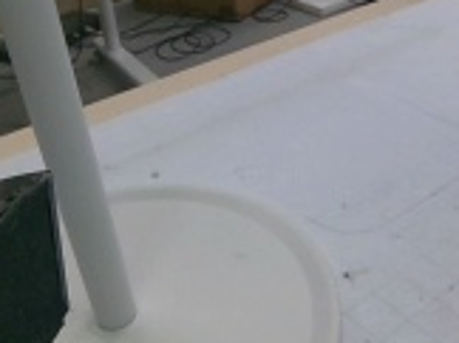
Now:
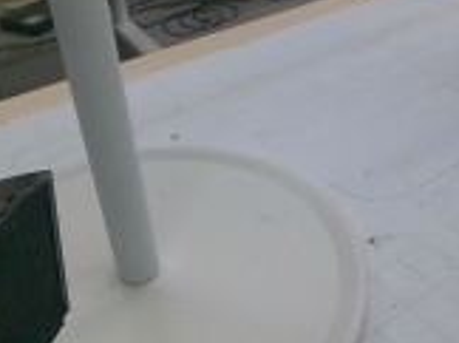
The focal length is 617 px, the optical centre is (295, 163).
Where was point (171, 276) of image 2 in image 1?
[147, 319]
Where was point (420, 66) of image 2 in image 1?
[398, 94]
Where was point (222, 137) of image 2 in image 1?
[201, 173]
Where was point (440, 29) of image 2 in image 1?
[418, 56]
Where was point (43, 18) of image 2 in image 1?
hidden
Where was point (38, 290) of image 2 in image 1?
on the gripper
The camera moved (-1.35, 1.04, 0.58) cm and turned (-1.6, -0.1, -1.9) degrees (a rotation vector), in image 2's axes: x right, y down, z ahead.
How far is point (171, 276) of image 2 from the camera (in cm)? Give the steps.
In image 1: (147, 319)
Lens distortion: small
Without the rotation = (147, 319) rotated by (1.6, 0.1, 1.9) degrees = (144, 296)
Parallax in x = 144 − 171 = -27 px
Pixels from centre = 144 − 295 = -151 px
Depth = (focal length × move right − pixels from centre × move ahead) ÷ parallax = (617 × (-1.35) − (-151) × 0.58) ÷ (-27) = (-832.95 − (-87.58)) ÷ (-27) = -745.37 ÷ (-27) = 27.6 cm
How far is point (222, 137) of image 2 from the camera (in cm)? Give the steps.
In image 1: (201, 173)
Lens distortion: small
Without the rotation = (201, 173) rotated by (1.6, 0.1, 1.9) degrees = (202, 153)
Parallax in x = 202 − 222 = -20 px
Pixels from centre = 202 − 295 = -93 px
Depth = (focal length × move right − pixels from centre × move ahead) ÷ parallax = (617 × (-1.35) − (-93) × 0.58) ÷ (-20) = (-832.95 − (-53.94)) ÷ (-20) = -779.01 ÷ (-20) = 39.0 cm
